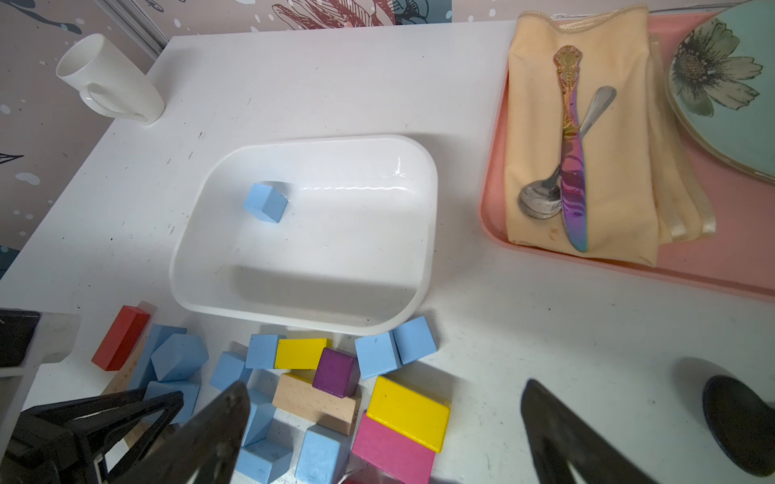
* **claw tip to the long blue building block at column 143, row 374 distance (meters):** 0.297
* **Own-frame vertical gripper shift toward the pink block at column 383, row 447:** down
* **the white dish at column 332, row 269 depth along approach from the jaw tips (meters):** 0.178
* **distance from camera to the purple block at column 337, row 375 (meters):** 0.219
* **lateral correction for the purple block at column 337, row 375:** left
